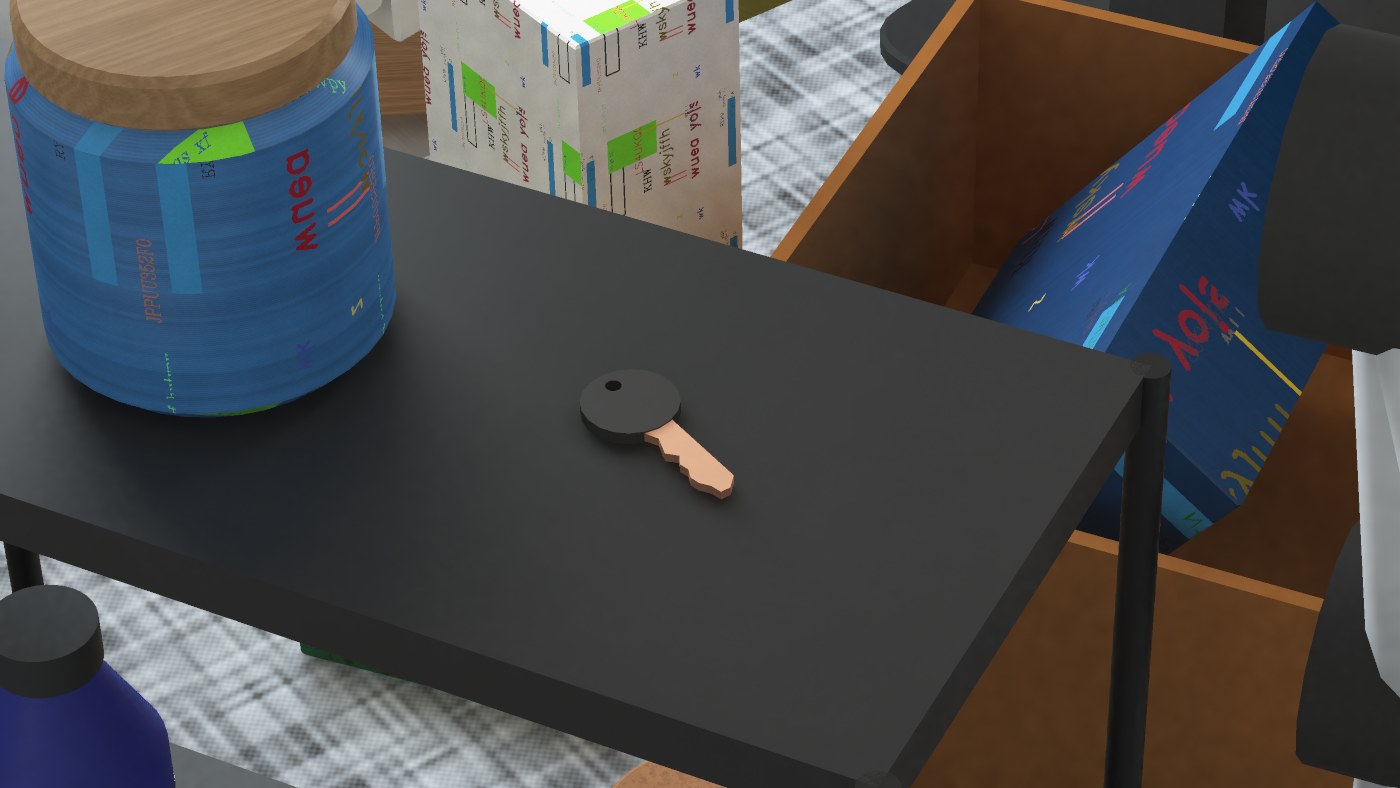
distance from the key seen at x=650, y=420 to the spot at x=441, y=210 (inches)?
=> The distance is about 4.1 inches.
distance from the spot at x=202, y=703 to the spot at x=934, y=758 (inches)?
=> The distance is about 9.3 inches.
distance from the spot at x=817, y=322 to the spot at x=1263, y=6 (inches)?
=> The distance is about 21.6 inches.
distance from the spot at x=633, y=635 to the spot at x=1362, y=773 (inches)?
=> The distance is about 8.7 inches.
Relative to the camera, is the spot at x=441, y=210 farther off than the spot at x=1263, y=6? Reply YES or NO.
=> NO
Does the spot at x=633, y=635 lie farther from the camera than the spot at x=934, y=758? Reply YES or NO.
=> NO
